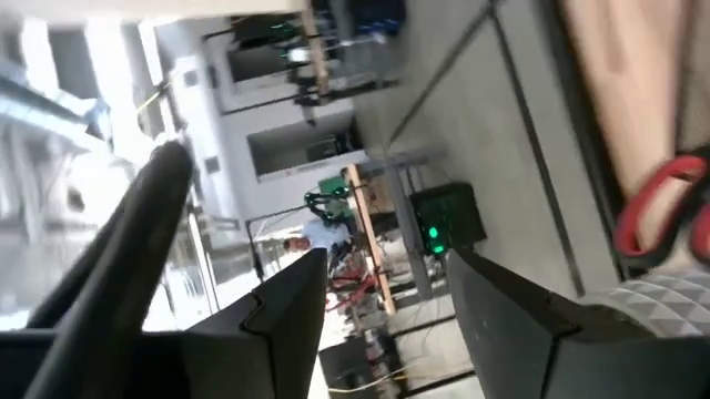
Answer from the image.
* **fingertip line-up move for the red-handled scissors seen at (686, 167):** right by 17.1 cm / up by 0.7 cm
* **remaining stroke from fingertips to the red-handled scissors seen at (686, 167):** 9.5 cm
